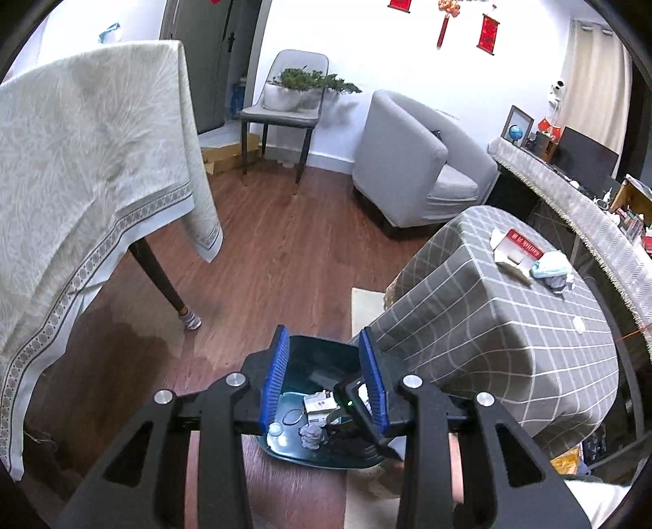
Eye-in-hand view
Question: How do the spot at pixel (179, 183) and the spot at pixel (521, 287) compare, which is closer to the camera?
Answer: the spot at pixel (521, 287)

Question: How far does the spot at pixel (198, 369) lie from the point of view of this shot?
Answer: about 588 mm

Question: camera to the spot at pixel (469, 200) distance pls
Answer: about 1190 mm

